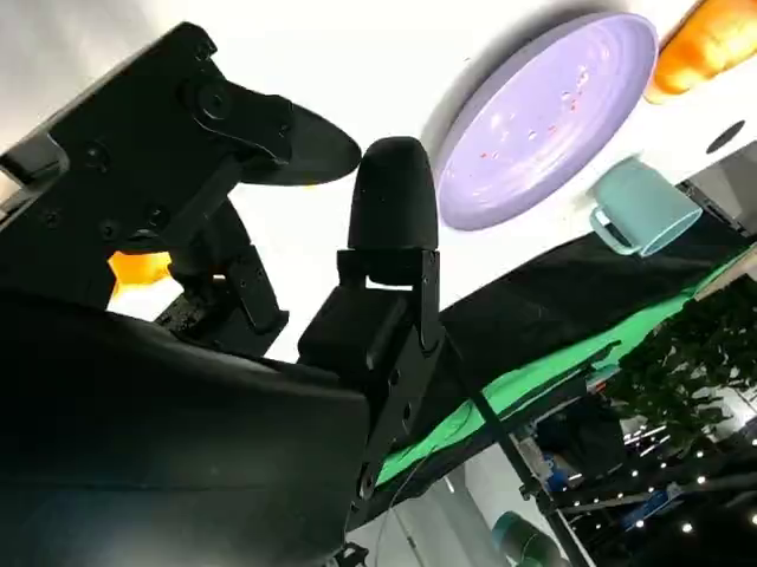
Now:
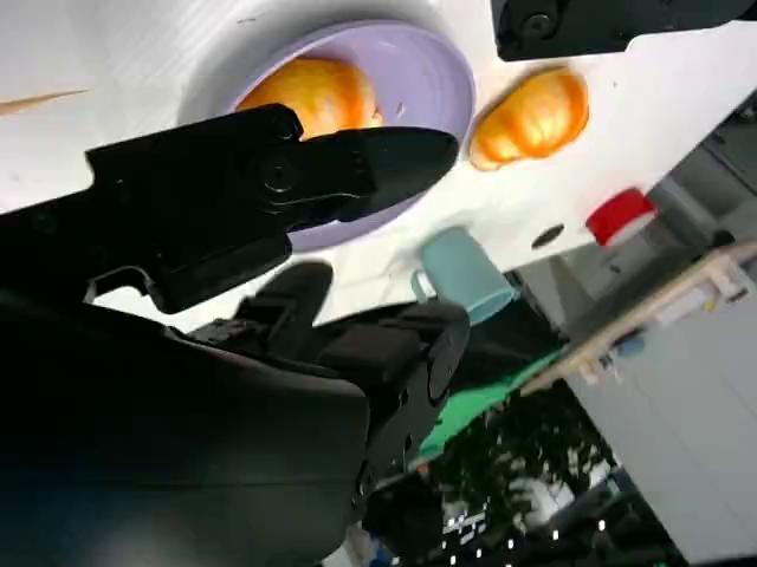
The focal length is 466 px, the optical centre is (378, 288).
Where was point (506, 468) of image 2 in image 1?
[686, 378]
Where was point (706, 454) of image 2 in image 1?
out of view
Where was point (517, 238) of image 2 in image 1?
[691, 149]
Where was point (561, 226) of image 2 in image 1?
[740, 123]
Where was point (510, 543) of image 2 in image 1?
[699, 454]
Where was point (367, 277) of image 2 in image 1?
[544, 224]
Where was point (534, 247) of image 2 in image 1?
[709, 152]
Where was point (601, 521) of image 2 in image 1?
out of view
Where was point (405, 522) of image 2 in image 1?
[581, 440]
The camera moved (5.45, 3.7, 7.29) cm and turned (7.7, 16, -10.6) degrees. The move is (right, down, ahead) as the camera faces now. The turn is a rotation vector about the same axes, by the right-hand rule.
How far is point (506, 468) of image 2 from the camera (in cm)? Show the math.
Match in image 1: (686, 378)
Lens distortion: small
Without the rotation = (686, 378) rotated by (-7.7, -16, 10.6) degrees = (509, 469)
Shift in x = 509 - 506 = 3 px, too small to triangulate
Estimated depth ≈ 385.4 cm
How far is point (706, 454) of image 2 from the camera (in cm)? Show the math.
Match in image 1: out of view, so can't triangulate
Estimated depth ≈ 196.0 cm
